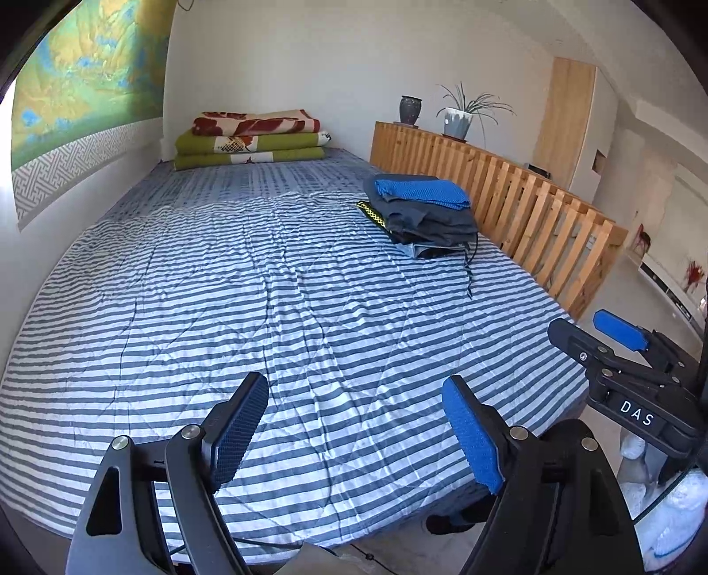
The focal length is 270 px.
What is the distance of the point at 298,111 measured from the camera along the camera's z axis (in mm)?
1483

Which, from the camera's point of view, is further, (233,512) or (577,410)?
(577,410)

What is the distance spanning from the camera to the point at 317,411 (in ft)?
1.071

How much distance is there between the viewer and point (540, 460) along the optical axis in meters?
0.061

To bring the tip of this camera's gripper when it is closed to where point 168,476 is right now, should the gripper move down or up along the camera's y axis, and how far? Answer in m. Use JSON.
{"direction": "down", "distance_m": 0.017}

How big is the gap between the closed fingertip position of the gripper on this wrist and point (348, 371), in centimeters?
26.0

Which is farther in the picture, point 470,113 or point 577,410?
point 470,113

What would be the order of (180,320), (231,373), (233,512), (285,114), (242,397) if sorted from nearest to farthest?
(242,397), (233,512), (231,373), (180,320), (285,114)

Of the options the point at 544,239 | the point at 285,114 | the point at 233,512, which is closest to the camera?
the point at 233,512

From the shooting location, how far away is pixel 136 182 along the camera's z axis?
1.030 m

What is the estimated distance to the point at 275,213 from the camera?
742 mm

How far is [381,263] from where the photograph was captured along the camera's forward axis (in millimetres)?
602

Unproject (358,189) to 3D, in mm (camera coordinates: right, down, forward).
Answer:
(11, -451, 1033)

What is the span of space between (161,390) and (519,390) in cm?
55.2

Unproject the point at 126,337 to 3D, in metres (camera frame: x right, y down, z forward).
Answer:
(-0.401, 0.061, 0.352)

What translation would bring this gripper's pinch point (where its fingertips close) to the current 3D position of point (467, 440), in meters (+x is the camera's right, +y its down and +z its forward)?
(0.045, 0.021, -0.038)

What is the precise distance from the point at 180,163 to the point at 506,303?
164.2 cm

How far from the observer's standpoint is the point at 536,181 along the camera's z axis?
23.05 inches

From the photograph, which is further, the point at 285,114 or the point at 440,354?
the point at 285,114

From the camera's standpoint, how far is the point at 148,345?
0.351m

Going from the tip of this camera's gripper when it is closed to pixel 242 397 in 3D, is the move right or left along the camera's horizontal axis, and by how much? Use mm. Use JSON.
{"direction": "left", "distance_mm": 44}

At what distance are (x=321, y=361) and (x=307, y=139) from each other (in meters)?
1.377

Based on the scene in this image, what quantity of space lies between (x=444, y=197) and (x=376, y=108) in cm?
164.9

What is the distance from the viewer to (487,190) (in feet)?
2.526

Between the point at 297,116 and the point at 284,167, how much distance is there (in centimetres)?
49.7

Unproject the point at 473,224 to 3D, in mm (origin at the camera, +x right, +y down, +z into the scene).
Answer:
(286, -187, 599)

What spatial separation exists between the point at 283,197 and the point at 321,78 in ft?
4.420
